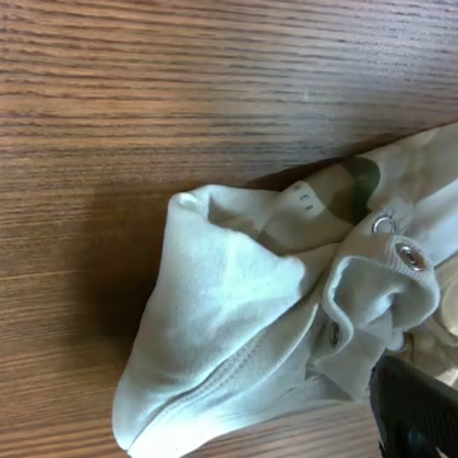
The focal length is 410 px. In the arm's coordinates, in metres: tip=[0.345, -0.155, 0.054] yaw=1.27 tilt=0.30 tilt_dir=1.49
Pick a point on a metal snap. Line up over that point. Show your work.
Metal snap: at (414, 265)
Spot straight below the gripper: (122, 254)
Error right in the picture ≈ 0.097 m
Error up in the picture ≈ 0.003 m
Picture right, in the arm's axes = (cos(yaw), sin(yaw)) = (cos(1.27), sin(1.27)) = (0.296, 0.955)
Picture up, in the arm's axes = (-sin(yaw), cos(yaw)) = (-0.955, 0.296)
Move = error right · picture right + error up · picture up = 0.097 · (0.296, 0.955) + 0.003 · (-0.955, 0.296) = (0.026, 0.094) m
Goal = tip + move = (0.345, -0.155) + (0.026, 0.094) = (0.371, -0.061) m
Distance to move = √(0.026² + 0.094²) = 0.098 m
Lined up before moving (within 0.02 m)? 0.098 ≥ 0.02, so no
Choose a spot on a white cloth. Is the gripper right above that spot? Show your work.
White cloth: at (281, 304)
Spot straight below the gripper: (122, 254)
Error right in the picture ≈ 0.049 m
Error up in the picture ≈ -0.008 m
Picture right, in the arm's axes = (cos(yaw), sin(yaw)) = (cos(1.27), sin(1.27)) = (0.296, 0.955)
Picture up, in the arm's axes = (-sin(yaw), cos(yaw)) = (-0.955, 0.296)
Move = error right · picture right + error up · picture up = 0.049 · (0.296, 0.955) + (-0.008) · (-0.955, 0.296) = (0.022, 0.044) m
Goal = tip + move = (0.345, -0.155) + (0.022, 0.044) = (0.367, -0.111) m
Distance to move = √(0.022² + 0.044²) = 0.049 m
Lined up (within 0.02 m)? 0.049 ≥ 0.02, so no
